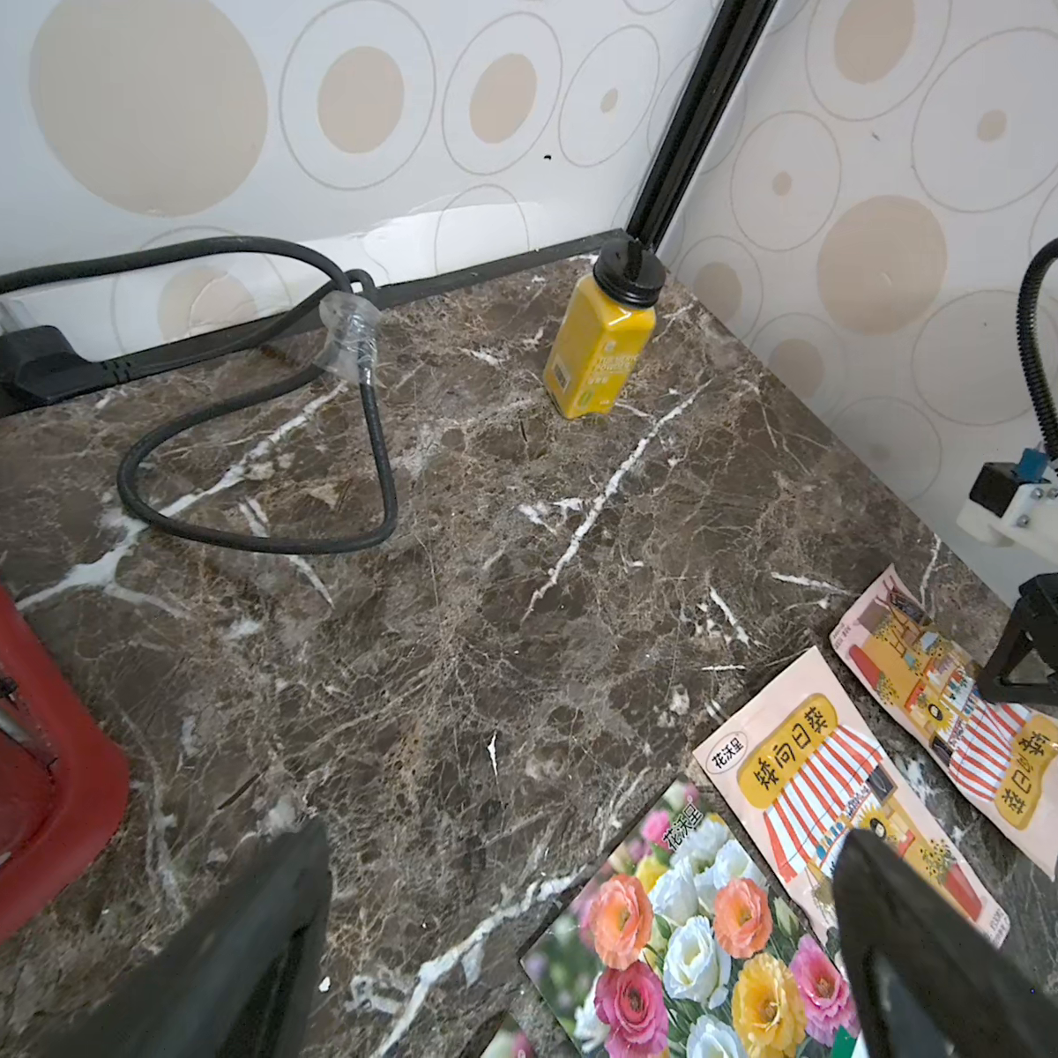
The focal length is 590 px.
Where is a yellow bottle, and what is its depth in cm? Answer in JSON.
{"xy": [613, 317], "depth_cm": 35.2}
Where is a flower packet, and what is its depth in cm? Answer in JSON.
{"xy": [1013, 755], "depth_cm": 39.9}
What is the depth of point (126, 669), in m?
0.25
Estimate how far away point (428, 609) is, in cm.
31.0
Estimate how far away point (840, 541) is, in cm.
45.2
